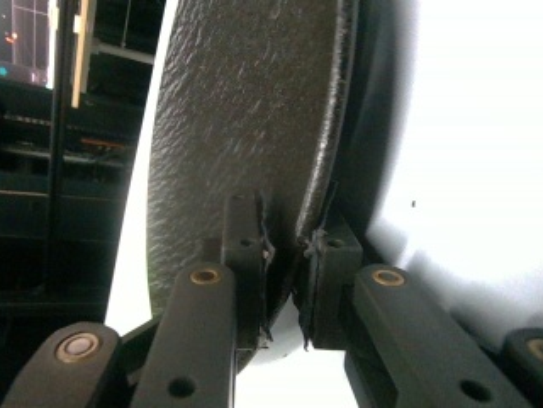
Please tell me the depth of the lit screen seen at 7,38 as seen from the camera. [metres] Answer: 1.32 m
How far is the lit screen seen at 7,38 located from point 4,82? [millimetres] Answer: 205 mm
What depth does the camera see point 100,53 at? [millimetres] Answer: 1504 mm
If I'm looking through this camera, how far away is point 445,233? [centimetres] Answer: 8 cm
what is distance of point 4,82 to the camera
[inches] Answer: 57 in
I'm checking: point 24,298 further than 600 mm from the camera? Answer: Yes
